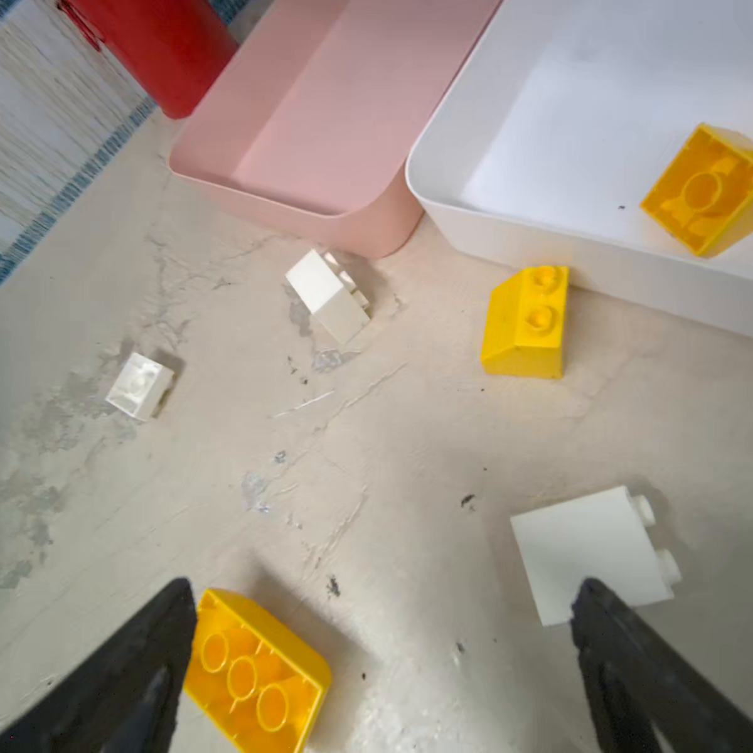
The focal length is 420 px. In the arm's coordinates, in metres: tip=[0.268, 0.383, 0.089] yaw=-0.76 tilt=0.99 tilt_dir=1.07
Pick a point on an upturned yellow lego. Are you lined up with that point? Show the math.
Upturned yellow lego: pixel (255, 672)
Going straight down, the gripper lands at: (455, 610)
Gap right in the image ≈ -0.071 m
Gap up in the image ≈ -0.018 m
Image right, in the arm's axes = (cos(yaw), sin(yaw)) = (cos(-0.76), sin(-0.76)) = (0.725, -0.689)
Image up, in the arm's axes = (-sin(yaw), cos(yaw)) = (0.689, 0.725)
Move = gap right × image right + gap up × image up = -0.071 × (0.725, -0.689) + (-0.018) × (0.689, 0.725) = (-0.064, 0.036) m
Target = tip + move = (0.268, 0.383) + (-0.064, 0.036) = (0.204, 0.419) m
Length of the move = √((-0.064)² + 0.036²) = 0.073 m
Lined up (within 0.02 m)? 0.073 ≥ 0.02, so no
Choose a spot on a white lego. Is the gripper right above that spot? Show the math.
White lego: pixel (591, 554)
Going straight down, the gripper lands at: (455, 610)
Gap right in the image ≈ 0.048 m
Gap up in the image ≈ 0.014 m
Image right, in the arm's axes = (cos(yaw), sin(yaw)) = (cos(-0.76), sin(-0.76)) = (0.725, -0.689)
Image up, in the arm's axes = (-sin(yaw), cos(yaw)) = (0.689, 0.725)
Move = gap right × image right + gap up × image up = 0.048 × (0.725, -0.689) + 0.014 × (0.689, 0.725) = (0.044, -0.023) m
Target = tip + move = (0.268, 0.383) + (0.044, -0.023) = (0.312, 0.360) m
Length of the move = √(0.044² + (-0.023)²) = 0.050 m
Lined up (within 0.02 m)? 0.050 ≥ 0.02, so no
